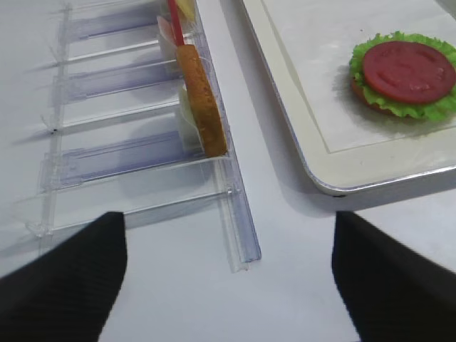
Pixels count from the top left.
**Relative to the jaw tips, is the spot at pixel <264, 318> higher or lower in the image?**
lower

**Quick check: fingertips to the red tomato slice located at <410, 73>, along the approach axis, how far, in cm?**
23.5 cm

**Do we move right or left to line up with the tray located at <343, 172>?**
right

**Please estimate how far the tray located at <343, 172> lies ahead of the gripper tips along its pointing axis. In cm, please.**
18.2 cm

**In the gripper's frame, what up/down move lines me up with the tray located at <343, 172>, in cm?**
down by 5.9 cm

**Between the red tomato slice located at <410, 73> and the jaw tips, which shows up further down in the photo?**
the jaw tips

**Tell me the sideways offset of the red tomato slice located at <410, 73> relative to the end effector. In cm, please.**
right by 17.4 cm

